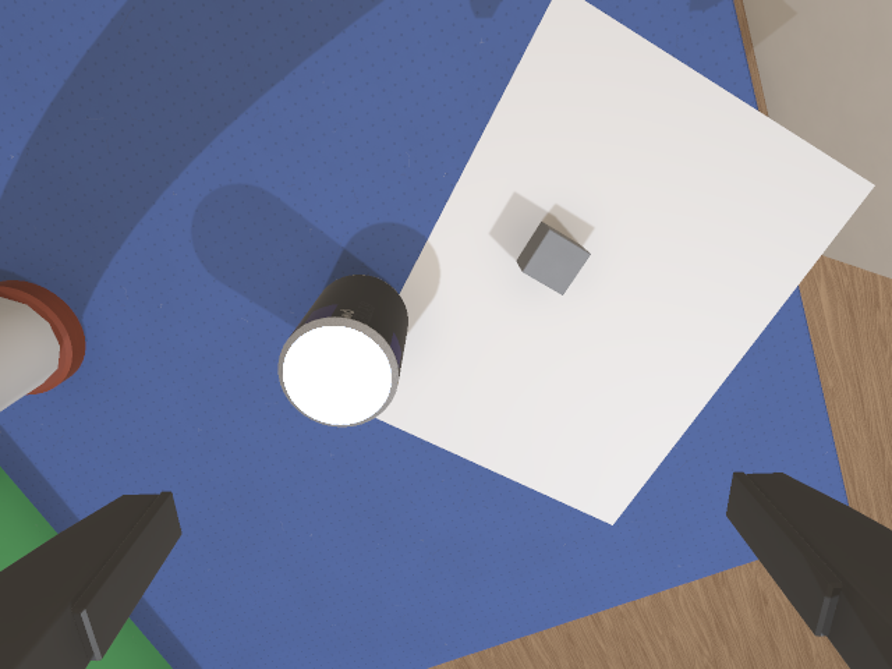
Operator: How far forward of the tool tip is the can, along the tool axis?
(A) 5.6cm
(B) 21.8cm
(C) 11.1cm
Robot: B
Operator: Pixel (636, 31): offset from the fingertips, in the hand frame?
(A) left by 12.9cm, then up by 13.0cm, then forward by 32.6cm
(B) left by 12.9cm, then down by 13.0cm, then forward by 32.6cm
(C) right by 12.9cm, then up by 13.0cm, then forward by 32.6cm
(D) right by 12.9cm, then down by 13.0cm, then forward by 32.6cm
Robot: C
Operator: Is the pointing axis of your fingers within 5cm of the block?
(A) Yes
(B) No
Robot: B
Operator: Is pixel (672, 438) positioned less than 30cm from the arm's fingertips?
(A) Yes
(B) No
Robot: B
